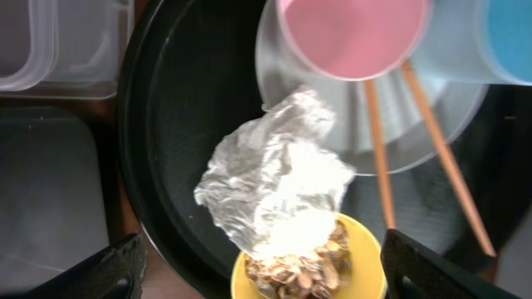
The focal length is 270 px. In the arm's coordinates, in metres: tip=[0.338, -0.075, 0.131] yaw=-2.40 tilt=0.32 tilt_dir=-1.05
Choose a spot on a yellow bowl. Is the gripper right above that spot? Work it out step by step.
Yellow bowl: pixel (362, 286)
Spot straight below the gripper: (256, 181)
Offset right in the image: about 0.090 m
Offset up in the image: about -0.097 m
Image right, in the arm's axes = (cos(yaw), sin(yaw)) = (cos(-2.40), sin(-2.40)) = (-0.737, -0.675)
Image up, in the arm's axes = (-sin(yaw), cos(yaw)) = (0.675, -0.737)
Move = offset right * image right + offset up * image up = 0.090 * (-0.737, -0.675) + (-0.097) * (0.675, -0.737) = (-0.132, 0.011) m
Target = tip + move = (0.338, -0.075) + (-0.132, 0.011) = (0.206, -0.064) m
Distance to move = sqrt((-0.132)^2 + 0.011^2) = 0.132 m
Lined up (within 0.02 m)? 0.132 >= 0.02, so no
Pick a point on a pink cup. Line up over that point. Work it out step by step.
Pink cup: pixel (352, 37)
Spot straight below the gripper: (256, 181)
Offset right in the image: about 0.051 m
Offset up in the image: about 0.087 m
Image right, in the arm's axes = (cos(yaw), sin(yaw)) = (cos(-2.40), sin(-2.40)) = (-0.737, -0.675)
Image up, in the arm's axes = (-sin(yaw), cos(yaw)) = (0.675, -0.737)
Move = offset right * image right + offset up * image up = 0.051 * (-0.737, -0.675) + 0.087 * (0.675, -0.737) = (0.021, -0.099) m
Target = tip + move = (0.338, -0.075) + (0.021, -0.099) = (0.359, -0.174) m
Distance to move = sqrt(0.021^2 + (-0.099)^2) = 0.101 m
Lined up already (within 0.02 m)? 0.101 >= 0.02, so no
